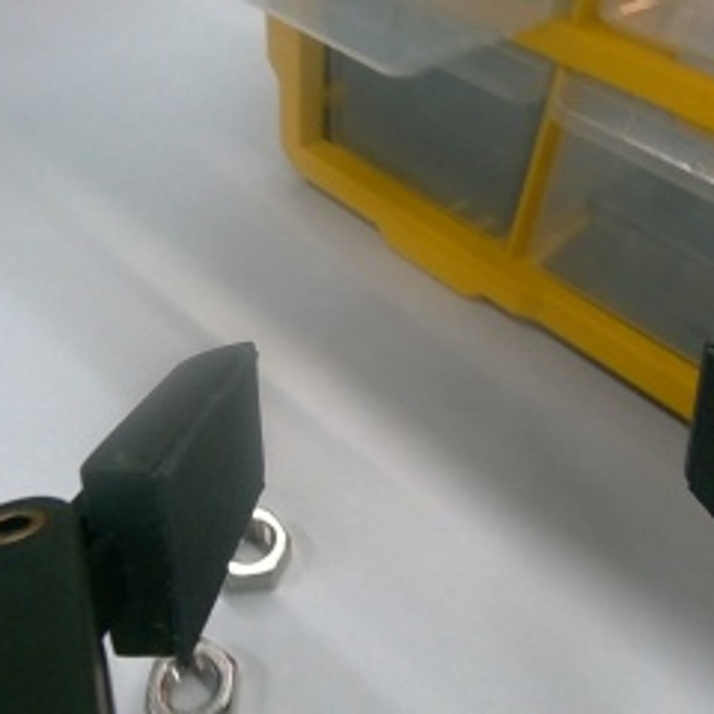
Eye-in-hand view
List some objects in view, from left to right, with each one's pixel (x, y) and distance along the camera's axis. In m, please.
metal hex nut: [215, 664], 0.174 m
metal hex nut: [263, 531], 0.197 m

